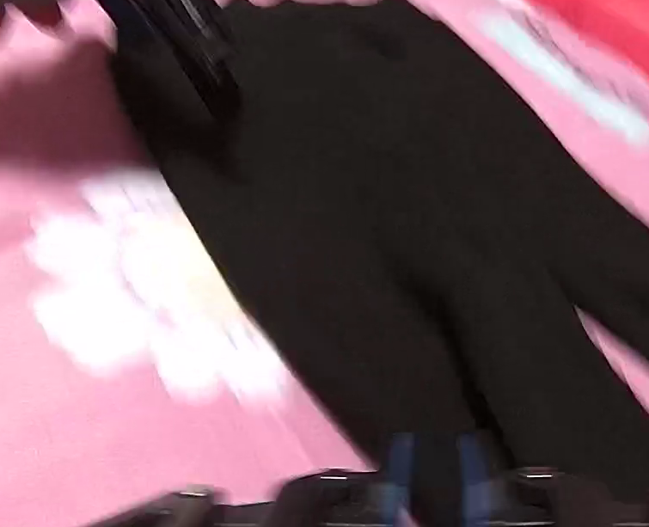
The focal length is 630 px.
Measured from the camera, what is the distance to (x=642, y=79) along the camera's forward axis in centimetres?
56.4

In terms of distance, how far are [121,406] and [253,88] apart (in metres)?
0.234

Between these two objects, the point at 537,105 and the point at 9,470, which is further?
the point at 537,105

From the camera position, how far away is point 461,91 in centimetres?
44.8

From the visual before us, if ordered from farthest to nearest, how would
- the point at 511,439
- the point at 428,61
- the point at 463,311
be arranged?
the point at 428,61 → the point at 463,311 → the point at 511,439

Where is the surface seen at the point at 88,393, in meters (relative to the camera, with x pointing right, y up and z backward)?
(-0.079, -0.041, -0.199)

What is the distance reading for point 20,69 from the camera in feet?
1.140

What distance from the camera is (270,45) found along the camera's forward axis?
43.9 centimetres

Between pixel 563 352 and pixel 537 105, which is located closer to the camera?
pixel 563 352

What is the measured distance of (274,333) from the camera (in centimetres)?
23.2

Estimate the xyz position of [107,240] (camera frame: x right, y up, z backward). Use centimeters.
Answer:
(-9.0, 1.0, -25.3)

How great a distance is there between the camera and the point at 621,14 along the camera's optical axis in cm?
96.0

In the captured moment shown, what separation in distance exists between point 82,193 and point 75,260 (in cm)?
4.4

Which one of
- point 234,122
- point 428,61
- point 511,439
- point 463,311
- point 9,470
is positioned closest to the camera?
point 9,470

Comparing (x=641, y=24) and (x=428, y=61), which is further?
(x=641, y=24)

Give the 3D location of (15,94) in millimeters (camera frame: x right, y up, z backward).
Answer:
(-178, 94, -325)

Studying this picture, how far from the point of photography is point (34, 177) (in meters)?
0.276

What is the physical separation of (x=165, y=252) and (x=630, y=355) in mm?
215

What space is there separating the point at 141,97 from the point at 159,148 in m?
0.049

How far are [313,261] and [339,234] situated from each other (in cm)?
2.3

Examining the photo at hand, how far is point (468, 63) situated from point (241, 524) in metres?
0.463

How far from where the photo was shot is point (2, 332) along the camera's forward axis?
0.209m

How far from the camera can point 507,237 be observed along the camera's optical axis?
32.3 cm
